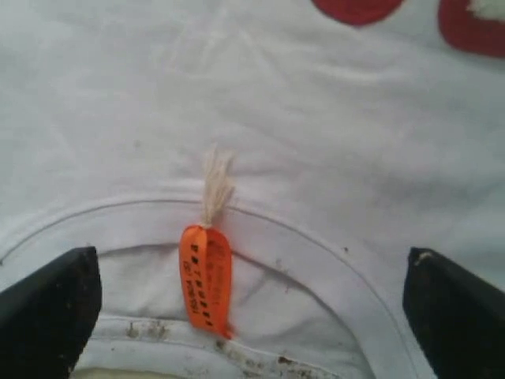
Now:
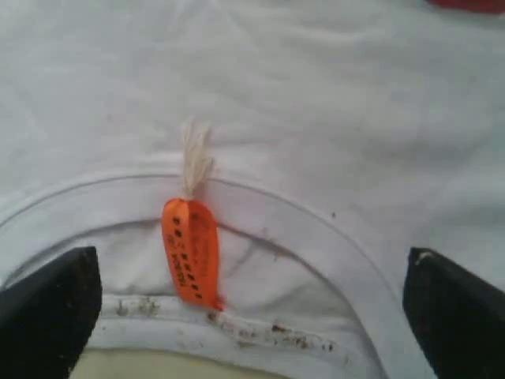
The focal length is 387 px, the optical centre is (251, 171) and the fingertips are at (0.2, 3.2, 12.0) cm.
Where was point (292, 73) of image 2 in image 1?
[314, 108]
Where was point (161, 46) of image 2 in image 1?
[190, 77]
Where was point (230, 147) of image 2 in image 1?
[250, 176]
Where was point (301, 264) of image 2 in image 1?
[312, 297]
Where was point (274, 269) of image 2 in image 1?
[285, 301]
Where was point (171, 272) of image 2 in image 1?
[184, 298]
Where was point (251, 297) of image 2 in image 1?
[260, 327]
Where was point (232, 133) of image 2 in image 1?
[253, 163]
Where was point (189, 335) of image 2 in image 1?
[196, 361]
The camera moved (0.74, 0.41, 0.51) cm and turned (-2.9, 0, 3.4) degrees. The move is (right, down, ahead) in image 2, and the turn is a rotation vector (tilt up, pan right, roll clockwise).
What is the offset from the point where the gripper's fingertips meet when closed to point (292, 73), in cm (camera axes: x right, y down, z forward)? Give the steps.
In image 1: (314, 108)
Lens distortion: small
With the camera's turn undone = (314, 108) rotated by (2.9, 0, -3.4) degrees = (310, 84)
Parallax in x = 310 - 292 = 18 px
Pixels from centre = 310 - 251 = 59 px
Depth = (focal length * move right - pixels from centre * move ahead) / parallax = (387 * 0.74 - 59 * 0.51) / 18 = (286.38 - 30.09) / 18 = 256.29 / 18 = 14.2 cm
Right of the camera = (x - centre x) * depth / focal length = (292 - 251) * 14.2 / 387 = 1.5 cm
Down from the camera = (y - centre y) * depth / focal length = (73 - 171) * 14.2 / 387 = -3.6 cm
Offset = (right, down, depth) - fingertips = (1.5, -3.6, 14.2) - (0.2, 3.2, 12.0) = (1.3, -6.8, 2.2) cm
Would the fingertips close on that exact spot? no
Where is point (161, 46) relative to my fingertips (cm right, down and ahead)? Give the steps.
In image 1: (190, 77)
Lens distortion: small
With the camera's turn undone = (190, 77) rotated by (2.9, 0, -3.4) degrees = (183, 60)
Parallax in x = 183 - 161 = 22 px
Pixels from centre = 183 - 251 = -68 px
Depth = (focal length * move right - pixels from centre * move ahead) / parallax = (387 * 0.74 - (-68) * 0.51) / 22 = (286.38 - (-34.68)) / 22 = 321.06 / 22 = 14.6 cm
Right of the camera = (x - centre x) * depth / focal length = (161 - 251) * 14.6 / 387 = -3.4 cm
Down from the camera = (y - centre y) * depth / focal length = (46 - 171) * 14.6 / 387 = -4.7 cm
Offset = (right, down, depth) - fingertips = (-3.4, -4.7, 14.6) - (0.2, 3.2, 12.0) = (-3.6, -7.9, 2.6) cm
Would the fingertips close on that exact spot? no
